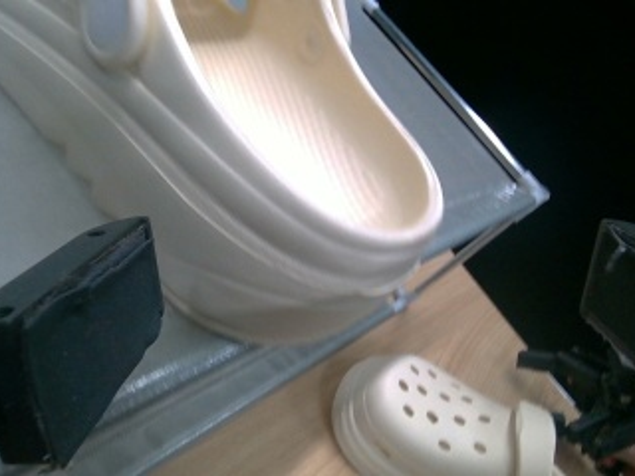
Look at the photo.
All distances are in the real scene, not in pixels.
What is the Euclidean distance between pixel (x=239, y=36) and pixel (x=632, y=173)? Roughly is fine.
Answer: around 57 centimeters
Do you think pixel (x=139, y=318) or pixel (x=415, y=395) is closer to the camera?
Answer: pixel (x=139, y=318)
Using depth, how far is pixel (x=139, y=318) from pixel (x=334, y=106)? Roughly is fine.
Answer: around 12 centimeters
